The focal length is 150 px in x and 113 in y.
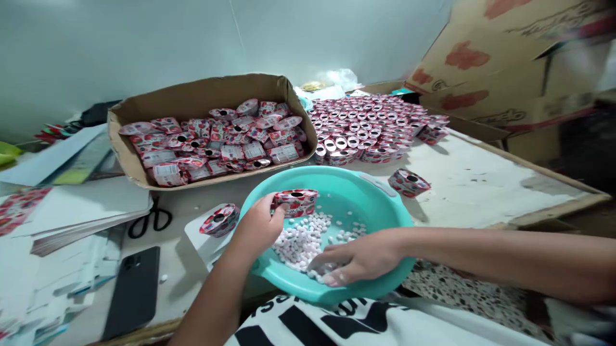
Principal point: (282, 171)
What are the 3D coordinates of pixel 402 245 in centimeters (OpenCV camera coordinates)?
(15.2, 12.5, 19.2)

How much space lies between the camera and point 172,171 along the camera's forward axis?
16.91 inches

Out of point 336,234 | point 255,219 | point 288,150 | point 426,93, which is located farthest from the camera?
point 426,93

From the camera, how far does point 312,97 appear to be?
0.927m

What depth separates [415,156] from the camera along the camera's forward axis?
1.686ft

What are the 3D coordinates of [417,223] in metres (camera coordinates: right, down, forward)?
(0.317, 0.162, 0.356)

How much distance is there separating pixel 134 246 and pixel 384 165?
0.773 m

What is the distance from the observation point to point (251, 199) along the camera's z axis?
1.106 feet

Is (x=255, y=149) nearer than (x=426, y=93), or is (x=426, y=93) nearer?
(x=255, y=149)

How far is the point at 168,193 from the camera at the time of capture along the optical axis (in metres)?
0.504

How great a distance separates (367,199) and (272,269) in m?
0.260

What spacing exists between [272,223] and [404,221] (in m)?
0.231

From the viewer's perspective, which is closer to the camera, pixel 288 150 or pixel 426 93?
pixel 288 150

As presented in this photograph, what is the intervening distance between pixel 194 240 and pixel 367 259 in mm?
356

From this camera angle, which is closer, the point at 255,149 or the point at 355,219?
the point at 355,219

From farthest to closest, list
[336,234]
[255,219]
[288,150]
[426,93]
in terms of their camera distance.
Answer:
[426,93] > [288,150] > [336,234] > [255,219]

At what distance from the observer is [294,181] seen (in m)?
0.403

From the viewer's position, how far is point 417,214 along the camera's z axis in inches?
14.56

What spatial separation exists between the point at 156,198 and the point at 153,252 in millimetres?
227

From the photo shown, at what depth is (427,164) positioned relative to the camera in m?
0.486

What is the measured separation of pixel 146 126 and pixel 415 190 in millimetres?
751

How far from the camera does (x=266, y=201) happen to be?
0.893 ft

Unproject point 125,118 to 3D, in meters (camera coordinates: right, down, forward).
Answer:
(-0.455, -0.207, 0.440)
